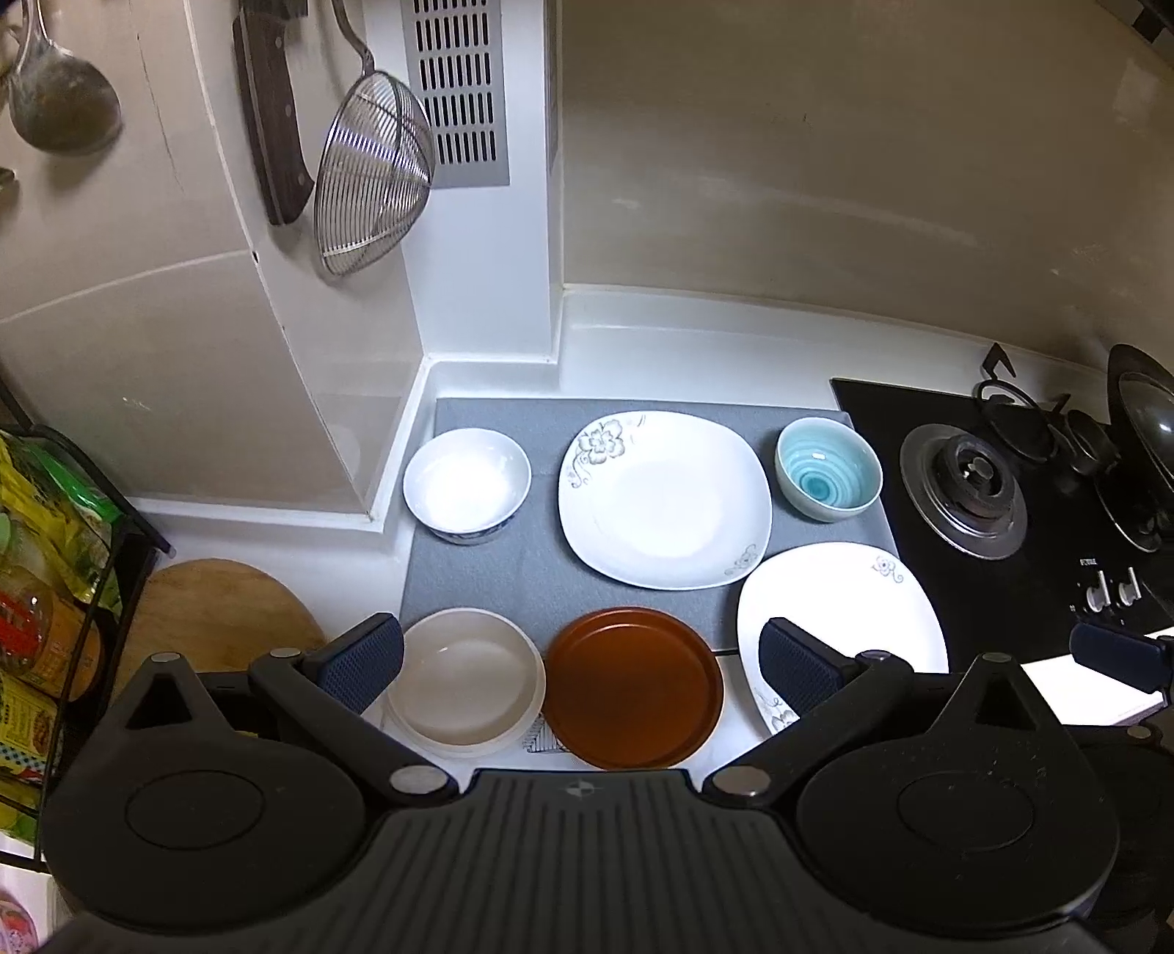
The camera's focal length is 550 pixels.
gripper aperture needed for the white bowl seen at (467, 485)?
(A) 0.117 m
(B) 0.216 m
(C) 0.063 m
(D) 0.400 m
(A) 0.117 m
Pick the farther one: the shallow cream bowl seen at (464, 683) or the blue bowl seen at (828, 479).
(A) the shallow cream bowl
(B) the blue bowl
(B) the blue bowl
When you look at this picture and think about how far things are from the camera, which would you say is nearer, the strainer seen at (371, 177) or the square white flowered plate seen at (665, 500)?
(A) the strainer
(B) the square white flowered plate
(A) the strainer
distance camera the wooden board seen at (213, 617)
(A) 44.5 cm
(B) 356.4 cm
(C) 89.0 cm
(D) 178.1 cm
(A) 44.5 cm
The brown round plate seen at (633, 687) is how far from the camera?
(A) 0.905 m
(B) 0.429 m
(B) 0.429 m
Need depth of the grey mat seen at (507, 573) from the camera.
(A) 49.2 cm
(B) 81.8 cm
(A) 49.2 cm
